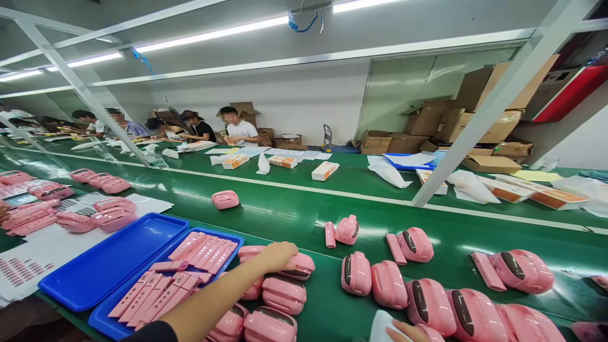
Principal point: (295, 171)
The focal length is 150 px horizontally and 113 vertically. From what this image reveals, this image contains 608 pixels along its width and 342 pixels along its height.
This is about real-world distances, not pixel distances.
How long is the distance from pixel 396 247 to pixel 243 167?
1178 mm

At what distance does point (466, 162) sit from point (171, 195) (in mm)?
2124

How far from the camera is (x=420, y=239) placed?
486 mm

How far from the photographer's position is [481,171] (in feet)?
3.65

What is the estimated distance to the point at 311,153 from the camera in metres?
1.47

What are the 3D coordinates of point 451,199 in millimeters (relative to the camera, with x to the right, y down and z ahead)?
(851, 206, 814)

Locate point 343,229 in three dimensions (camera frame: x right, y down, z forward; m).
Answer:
(0.165, 0.267, 0.521)

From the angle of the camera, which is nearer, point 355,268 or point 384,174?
point 355,268

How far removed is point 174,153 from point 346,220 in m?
1.79

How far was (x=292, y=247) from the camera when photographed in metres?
0.40

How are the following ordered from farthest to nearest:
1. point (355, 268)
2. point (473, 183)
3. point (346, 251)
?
point (473, 183), point (346, 251), point (355, 268)

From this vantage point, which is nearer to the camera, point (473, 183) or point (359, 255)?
point (359, 255)

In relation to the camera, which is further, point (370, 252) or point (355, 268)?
point (370, 252)

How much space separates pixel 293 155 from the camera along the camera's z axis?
1424mm

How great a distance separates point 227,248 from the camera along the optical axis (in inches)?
21.22

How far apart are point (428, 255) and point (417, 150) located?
295.1 centimetres

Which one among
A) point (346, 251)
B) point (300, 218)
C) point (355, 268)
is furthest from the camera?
point (300, 218)

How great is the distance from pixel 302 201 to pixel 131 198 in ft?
3.25

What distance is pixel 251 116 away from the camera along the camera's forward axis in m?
3.17

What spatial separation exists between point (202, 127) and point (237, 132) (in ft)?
1.98

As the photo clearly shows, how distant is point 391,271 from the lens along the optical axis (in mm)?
385

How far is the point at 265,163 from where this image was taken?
3.803 ft

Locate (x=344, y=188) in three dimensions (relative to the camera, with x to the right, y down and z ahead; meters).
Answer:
(0.300, 0.142, 0.928)
